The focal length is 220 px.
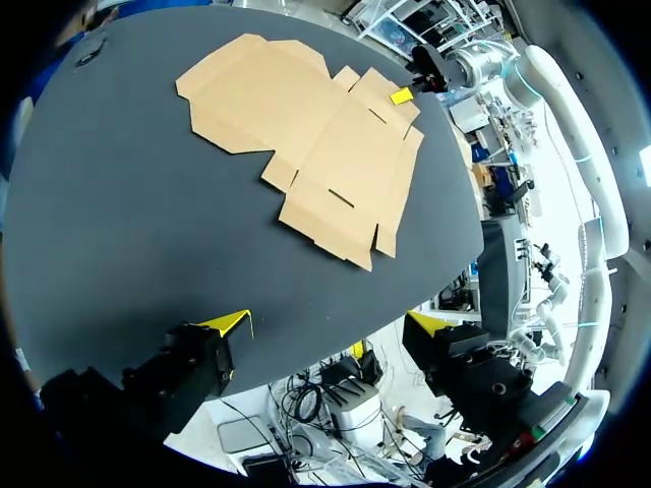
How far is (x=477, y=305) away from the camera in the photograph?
5.092ft

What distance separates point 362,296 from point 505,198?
393.4 centimetres

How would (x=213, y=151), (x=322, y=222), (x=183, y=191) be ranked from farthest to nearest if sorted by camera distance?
1. (x=322, y=222)
2. (x=213, y=151)
3. (x=183, y=191)

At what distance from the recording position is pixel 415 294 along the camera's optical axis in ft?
1.135

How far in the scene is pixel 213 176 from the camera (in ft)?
0.651

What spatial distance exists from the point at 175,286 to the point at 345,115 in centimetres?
33.8

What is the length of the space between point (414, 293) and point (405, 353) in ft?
4.601

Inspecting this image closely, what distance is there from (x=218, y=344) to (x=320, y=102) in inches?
13.43

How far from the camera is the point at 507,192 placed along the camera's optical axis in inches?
112.23

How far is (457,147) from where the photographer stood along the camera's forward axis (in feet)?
2.014

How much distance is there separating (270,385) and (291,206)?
863mm

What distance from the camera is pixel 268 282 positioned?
8.54 inches

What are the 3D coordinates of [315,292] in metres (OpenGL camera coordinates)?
(-0.014, -0.062, -0.245)

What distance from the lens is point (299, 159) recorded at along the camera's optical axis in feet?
0.843

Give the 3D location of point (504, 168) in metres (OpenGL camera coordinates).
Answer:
(3.284, 1.325, -2.835)

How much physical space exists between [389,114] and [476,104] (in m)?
3.711

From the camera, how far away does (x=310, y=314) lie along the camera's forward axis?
0.237 metres

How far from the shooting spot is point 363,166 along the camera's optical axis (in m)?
0.315

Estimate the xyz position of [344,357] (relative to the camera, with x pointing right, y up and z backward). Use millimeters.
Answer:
(86, -610, -990)

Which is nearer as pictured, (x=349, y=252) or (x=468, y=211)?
(x=349, y=252)

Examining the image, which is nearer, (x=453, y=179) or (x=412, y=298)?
(x=412, y=298)

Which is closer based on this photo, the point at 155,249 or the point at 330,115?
the point at 155,249

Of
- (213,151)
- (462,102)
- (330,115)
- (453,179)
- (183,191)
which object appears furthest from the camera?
(462,102)
